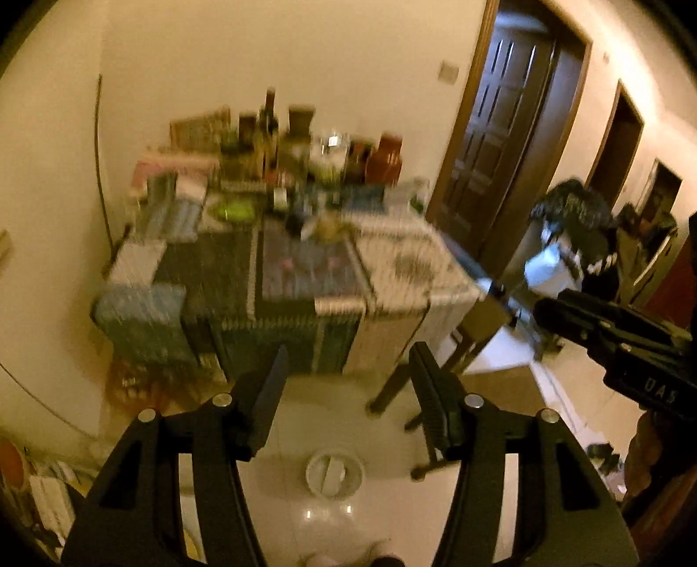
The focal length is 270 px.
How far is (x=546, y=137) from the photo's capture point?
115.5cm

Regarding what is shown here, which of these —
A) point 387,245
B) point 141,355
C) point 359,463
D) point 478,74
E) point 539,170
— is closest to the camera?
point 141,355

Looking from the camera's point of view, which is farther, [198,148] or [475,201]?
[475,201]

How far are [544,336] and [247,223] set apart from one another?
1740mm

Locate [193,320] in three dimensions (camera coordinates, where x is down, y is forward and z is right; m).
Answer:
(0.058, 0.368, -0.239)

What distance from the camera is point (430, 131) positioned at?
3.177 feet

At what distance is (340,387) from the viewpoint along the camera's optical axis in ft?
3.470

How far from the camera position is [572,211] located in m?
1.164

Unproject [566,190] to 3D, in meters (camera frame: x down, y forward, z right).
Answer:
(-0.583, 1.229, 1.390)

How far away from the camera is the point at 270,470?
29.56 inches

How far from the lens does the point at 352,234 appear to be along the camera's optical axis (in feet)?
1.973

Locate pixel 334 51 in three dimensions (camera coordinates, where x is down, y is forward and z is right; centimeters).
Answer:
(-79.5, 67.6, -5.0)

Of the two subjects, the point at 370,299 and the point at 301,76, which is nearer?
the point at 370,299

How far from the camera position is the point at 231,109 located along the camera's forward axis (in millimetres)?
738

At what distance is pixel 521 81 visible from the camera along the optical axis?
1.128 meters

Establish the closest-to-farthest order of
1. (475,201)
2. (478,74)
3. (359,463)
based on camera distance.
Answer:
(359,463), (478,74), (475,201)

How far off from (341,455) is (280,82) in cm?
124.5

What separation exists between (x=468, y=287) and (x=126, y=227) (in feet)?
4.162

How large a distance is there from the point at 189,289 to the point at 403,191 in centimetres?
61.2

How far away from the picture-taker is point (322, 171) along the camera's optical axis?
2.428ft

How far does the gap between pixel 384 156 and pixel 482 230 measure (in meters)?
1.462

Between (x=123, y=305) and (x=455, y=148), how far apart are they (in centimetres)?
128.2

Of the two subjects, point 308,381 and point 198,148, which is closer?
point 198,148
